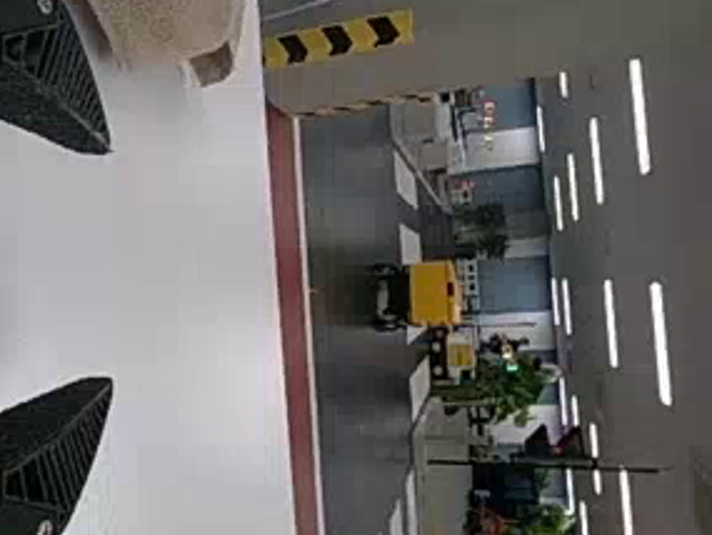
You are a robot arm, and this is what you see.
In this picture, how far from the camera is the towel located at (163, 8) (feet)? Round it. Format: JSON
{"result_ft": 1}
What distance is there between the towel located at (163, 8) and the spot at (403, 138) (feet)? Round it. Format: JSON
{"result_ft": 23}
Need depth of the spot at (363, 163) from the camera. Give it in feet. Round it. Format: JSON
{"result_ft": 17}
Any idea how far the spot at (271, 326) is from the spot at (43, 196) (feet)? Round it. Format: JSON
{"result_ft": 1}
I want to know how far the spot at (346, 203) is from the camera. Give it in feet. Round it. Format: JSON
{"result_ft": 14}
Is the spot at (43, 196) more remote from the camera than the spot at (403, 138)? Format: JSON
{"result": false}
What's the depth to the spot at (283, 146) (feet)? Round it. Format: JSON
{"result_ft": 10}
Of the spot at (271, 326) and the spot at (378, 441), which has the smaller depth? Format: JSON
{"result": "spot at (271, 326)"}
